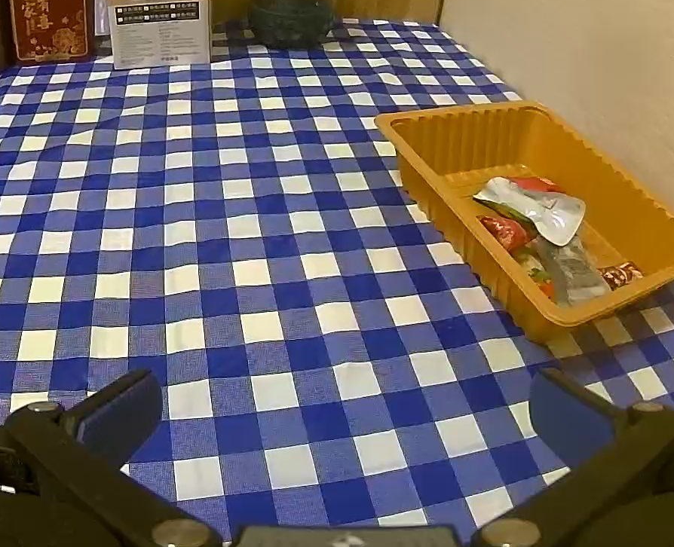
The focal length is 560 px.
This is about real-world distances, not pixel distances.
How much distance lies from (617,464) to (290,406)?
291mm

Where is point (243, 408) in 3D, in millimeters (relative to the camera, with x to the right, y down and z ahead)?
(-58, 85, 345)

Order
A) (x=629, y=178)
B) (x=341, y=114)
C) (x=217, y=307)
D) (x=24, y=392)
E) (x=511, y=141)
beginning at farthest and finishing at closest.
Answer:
(x=341, y=114) → (x=511, y=141) → (x=629, y=178) → (x=217, y=307) → (x=24, y=392)

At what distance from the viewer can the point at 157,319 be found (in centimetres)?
39.1

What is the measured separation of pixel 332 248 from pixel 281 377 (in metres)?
0.135

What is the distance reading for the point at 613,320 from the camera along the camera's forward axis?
42.9cm

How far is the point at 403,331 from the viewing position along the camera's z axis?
1.327 ft

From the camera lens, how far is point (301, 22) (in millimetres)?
720

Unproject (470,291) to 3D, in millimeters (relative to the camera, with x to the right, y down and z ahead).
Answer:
(106, 15, 440)

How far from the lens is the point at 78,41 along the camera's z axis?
2.157 feet

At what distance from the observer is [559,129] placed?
1.773ft

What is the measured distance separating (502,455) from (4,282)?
38.7 centimetres

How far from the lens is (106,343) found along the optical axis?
0.369 metres

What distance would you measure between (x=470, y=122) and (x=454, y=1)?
1.405 ft

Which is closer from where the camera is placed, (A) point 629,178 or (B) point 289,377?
(B) point 289,377

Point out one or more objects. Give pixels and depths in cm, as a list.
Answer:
- checkered tablecloth (134, 227): 45.9 cm

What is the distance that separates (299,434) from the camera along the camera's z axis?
336mm

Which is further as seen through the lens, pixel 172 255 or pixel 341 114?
pixel 341 114
